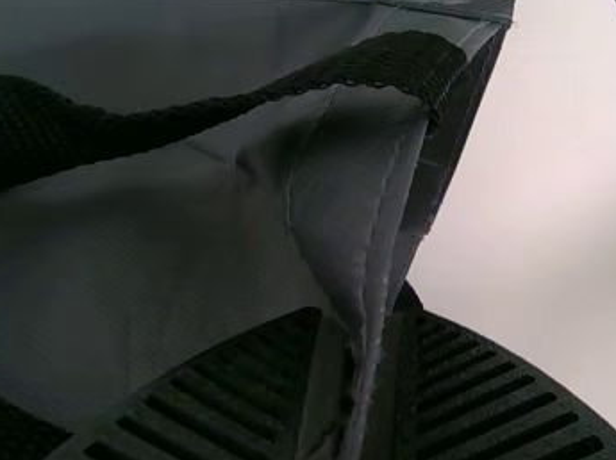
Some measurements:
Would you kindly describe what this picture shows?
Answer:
The picture shows a close-up of a grey fabric item with stitched seams and a black woven strap, its edge held between two black ribbed gripper fingers, with a pale surface at the right.
Is distance camera to the spot at 538,229 smaller than 80 cm? Answer yes or no.
Answer:
Yes
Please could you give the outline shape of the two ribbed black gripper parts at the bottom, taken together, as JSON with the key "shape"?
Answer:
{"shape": "rounded"}
Could you estimate how far the bag @ 197,49 is from the camera?
Answer:
33.7 cm
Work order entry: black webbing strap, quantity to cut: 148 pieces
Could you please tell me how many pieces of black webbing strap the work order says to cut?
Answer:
The work order says to cut 148 pieces.
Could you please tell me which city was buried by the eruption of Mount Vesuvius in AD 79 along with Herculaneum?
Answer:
Pompeii was buried along with Herculaneum in that eruption.
I'm trying to figure out how much farther back the spot at 581,70 is than the spot at 170,172. Any idea?
Answer:
14.8 cm
Let me know the depth of the spot at 138,173.
Answer:
30.1 cm
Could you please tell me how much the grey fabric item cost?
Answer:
I'm sorry, but the price of the fabric item can't be determined from the photo.
